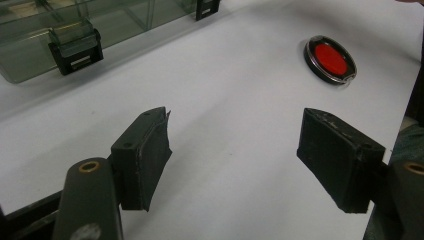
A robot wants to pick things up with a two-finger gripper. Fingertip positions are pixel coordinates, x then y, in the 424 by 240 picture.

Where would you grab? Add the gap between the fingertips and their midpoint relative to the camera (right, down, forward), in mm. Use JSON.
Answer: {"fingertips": [[300, 35], [355, 90]], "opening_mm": 83, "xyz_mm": [126, -63, 235]}

